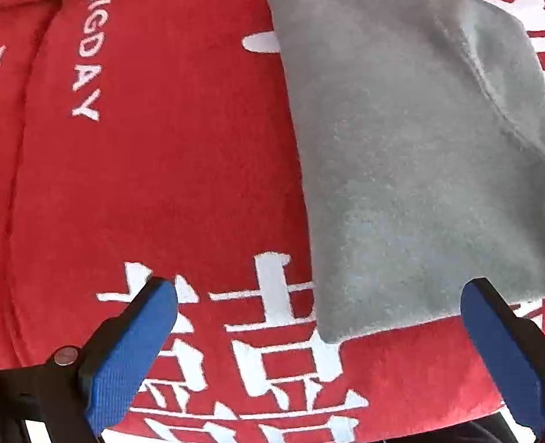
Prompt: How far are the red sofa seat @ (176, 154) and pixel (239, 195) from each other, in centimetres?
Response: Looks like 6.3 cm.

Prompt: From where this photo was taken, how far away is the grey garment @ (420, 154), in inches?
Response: Roughly 8.7 in.

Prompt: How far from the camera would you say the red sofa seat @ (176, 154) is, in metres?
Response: 0.279 m.

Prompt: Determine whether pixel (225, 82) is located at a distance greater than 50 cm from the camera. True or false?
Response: False

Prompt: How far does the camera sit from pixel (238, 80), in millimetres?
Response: Depth: 282 mm.

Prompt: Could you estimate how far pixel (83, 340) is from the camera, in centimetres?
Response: Roughly 28.1 cm from the viewpoint.

